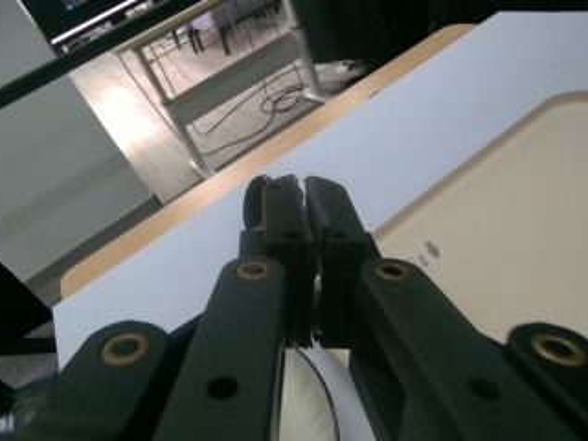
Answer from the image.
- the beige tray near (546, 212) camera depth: 13.3 in
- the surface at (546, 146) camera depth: 15.5 in
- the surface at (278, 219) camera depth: 3.8 in
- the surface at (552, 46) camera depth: 21.3 in
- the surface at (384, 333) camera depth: 2.7 in
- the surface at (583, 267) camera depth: 11.4 in
